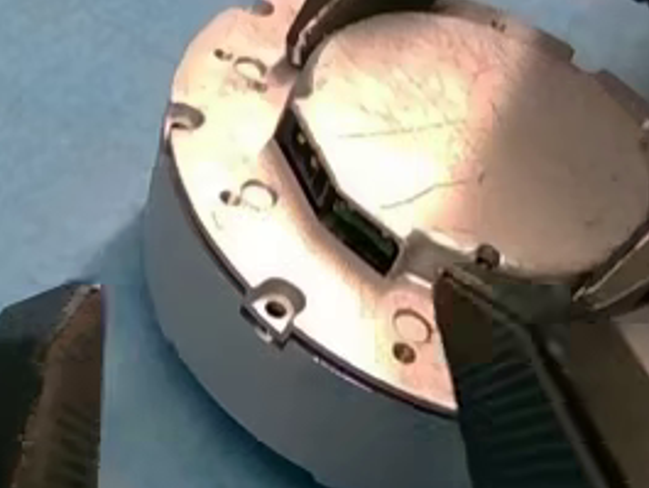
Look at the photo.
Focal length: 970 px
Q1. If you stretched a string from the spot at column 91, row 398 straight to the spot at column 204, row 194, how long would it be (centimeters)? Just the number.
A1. 4

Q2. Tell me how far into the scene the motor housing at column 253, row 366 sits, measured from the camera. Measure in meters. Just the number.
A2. 0.13

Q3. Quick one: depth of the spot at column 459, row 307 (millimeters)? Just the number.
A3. 115

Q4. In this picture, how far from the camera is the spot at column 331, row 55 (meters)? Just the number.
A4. 0.15

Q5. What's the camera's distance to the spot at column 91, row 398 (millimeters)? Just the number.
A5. 111

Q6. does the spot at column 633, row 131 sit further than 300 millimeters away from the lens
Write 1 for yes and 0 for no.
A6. 0

